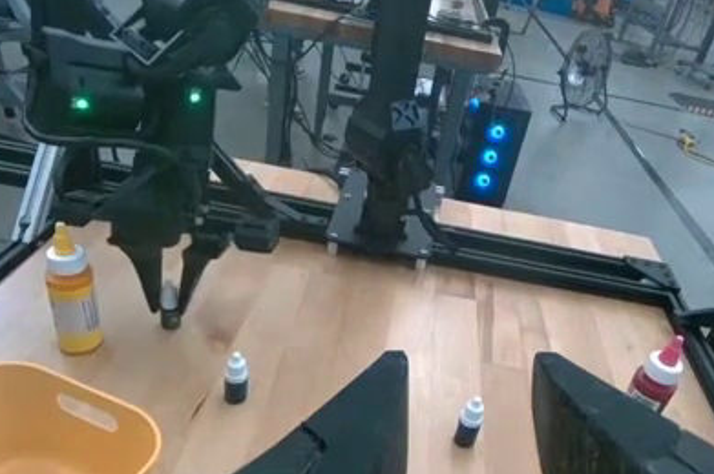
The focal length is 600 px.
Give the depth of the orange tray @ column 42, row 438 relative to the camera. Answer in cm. ~40.5 cm
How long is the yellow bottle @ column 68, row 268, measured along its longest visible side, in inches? ~4.4 in
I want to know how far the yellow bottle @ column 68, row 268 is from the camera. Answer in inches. ~18.1 in
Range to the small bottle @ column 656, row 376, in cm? ~48.8 cm
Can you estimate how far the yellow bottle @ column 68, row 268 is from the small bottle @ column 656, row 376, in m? ~0.478 m
